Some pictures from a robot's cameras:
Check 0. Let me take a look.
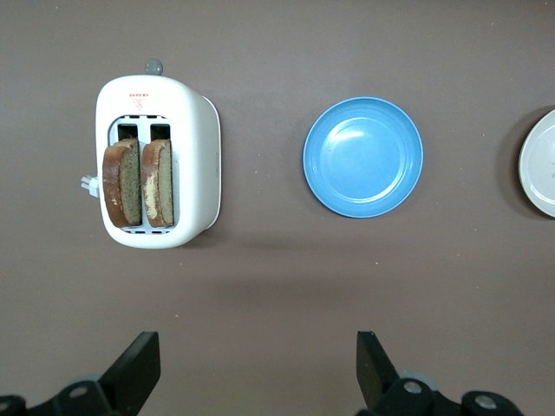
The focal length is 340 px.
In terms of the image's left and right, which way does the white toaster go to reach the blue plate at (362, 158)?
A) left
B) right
B)
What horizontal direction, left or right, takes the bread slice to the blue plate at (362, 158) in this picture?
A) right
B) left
A)
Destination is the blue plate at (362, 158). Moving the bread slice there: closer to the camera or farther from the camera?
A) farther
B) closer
A)
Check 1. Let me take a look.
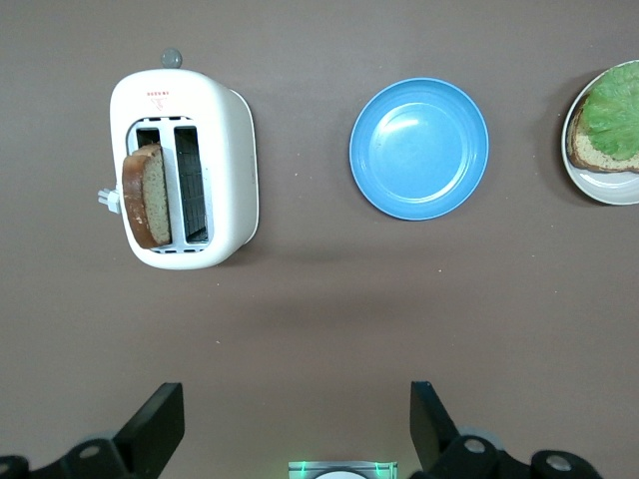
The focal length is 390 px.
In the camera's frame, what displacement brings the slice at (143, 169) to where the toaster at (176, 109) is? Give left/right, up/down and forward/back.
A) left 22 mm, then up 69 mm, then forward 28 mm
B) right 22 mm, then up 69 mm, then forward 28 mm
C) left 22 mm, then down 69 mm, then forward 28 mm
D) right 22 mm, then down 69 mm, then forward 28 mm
B)
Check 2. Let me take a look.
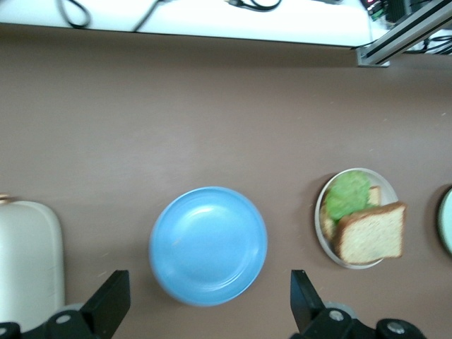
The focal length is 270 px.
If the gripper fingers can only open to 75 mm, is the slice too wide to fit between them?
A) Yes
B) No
A)
